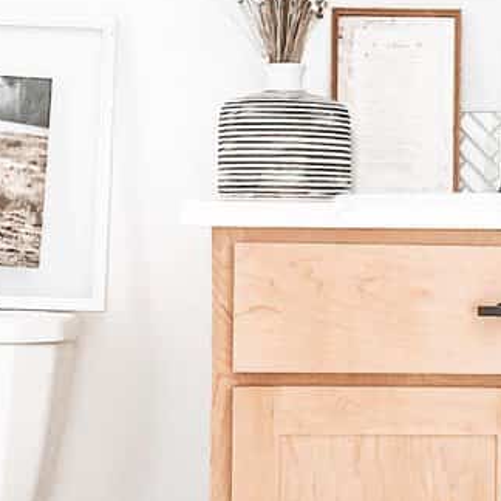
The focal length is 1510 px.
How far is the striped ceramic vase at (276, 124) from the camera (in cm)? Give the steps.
Opposite edges: (216, 133), (352, 132)
Real size ~ 17.0 cm
Size in pixels = sqrt((352 - 216)**2 + (133 - 132)**2) = 136 px
Distance = focal length * real size / size in pixels = 1510 * 17.0 / 136 = 188.8 cm
